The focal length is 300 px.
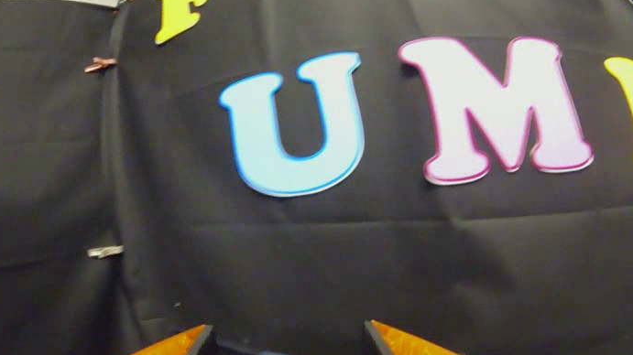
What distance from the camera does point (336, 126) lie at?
59.2 centimetres

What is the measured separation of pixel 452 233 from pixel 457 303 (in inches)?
6.27

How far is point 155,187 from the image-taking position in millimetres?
738

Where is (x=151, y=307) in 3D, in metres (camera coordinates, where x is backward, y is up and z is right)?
(-0.716, -0.439, -0.489)

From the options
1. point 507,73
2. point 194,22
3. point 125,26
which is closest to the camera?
point 507,73

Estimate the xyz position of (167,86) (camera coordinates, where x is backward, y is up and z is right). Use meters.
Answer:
(-0.744, 0.309, -0.413)

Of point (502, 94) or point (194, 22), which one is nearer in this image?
point (502, 94)

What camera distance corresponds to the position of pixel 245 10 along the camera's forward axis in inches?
26.27

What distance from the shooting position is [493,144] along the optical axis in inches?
19.18

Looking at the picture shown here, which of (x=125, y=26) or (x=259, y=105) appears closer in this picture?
(x=259, y=105)

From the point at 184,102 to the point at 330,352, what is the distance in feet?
2.614

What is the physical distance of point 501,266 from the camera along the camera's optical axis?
464 millimetres

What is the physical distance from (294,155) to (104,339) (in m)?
0.857

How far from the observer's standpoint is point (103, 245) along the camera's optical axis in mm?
721

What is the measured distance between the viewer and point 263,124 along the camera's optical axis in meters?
0.642

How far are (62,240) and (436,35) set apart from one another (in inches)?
43.68

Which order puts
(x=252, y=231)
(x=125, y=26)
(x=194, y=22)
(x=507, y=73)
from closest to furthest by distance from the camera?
(x=507, y=73) → (x=252, y=231) → (x=194, y=22) → (x=125, y=26)

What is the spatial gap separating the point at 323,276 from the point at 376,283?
0.366ft

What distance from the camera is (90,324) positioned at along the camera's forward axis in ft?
1.959

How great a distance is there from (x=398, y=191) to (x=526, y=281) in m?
0.334

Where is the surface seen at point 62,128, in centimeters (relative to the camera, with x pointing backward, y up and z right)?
(-67.2, 20.4, -77.1)

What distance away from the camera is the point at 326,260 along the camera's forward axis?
585mm

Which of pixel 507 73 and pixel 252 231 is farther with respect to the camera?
pixel 252 231
